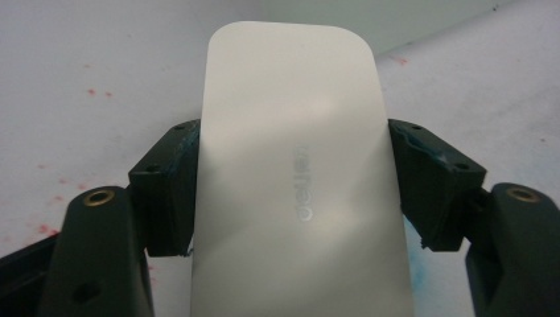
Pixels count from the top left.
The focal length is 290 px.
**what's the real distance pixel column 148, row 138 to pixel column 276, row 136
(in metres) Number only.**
0.101

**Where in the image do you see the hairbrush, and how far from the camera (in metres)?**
not visible

